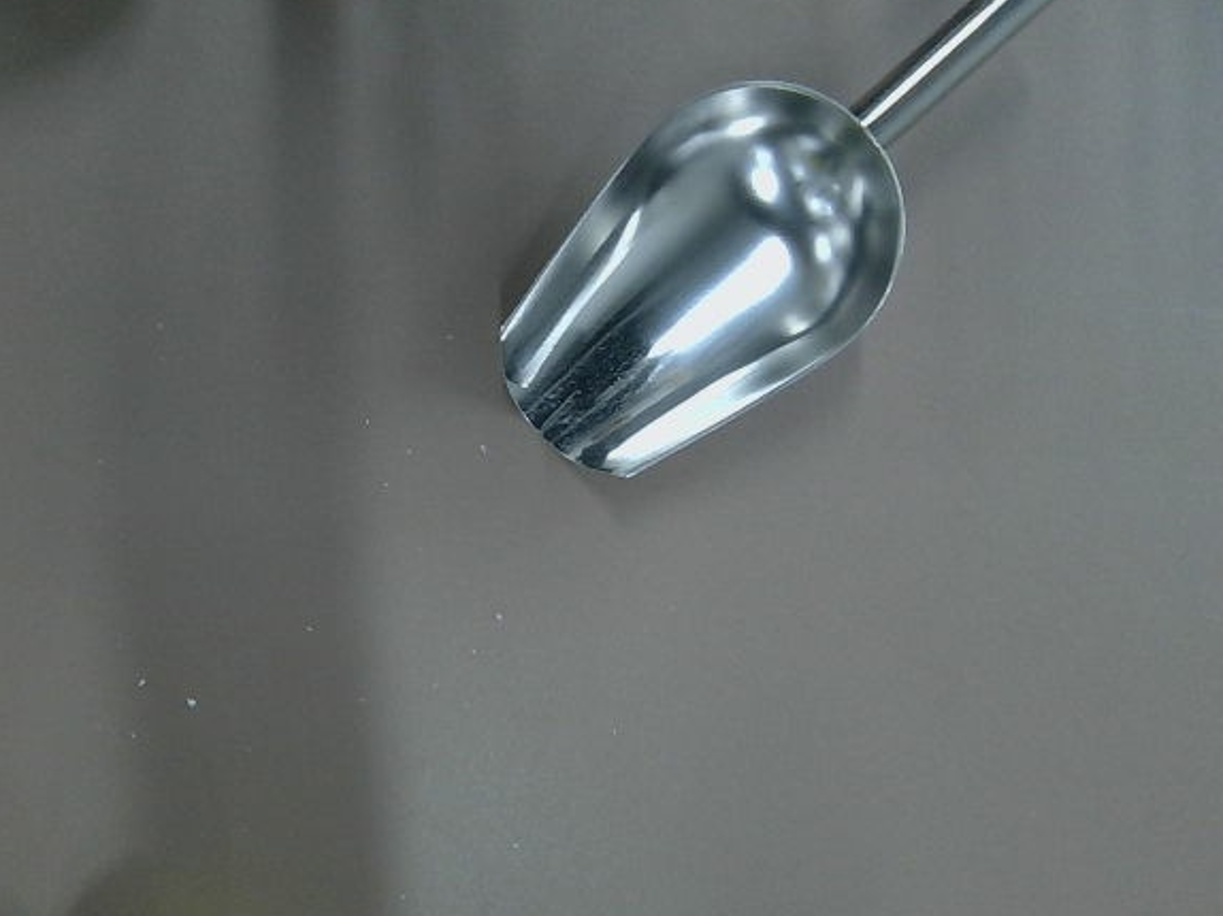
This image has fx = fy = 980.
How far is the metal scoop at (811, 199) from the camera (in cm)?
32.8
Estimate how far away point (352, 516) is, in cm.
36.6
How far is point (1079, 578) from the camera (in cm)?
37.6
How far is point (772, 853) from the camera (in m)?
0.38
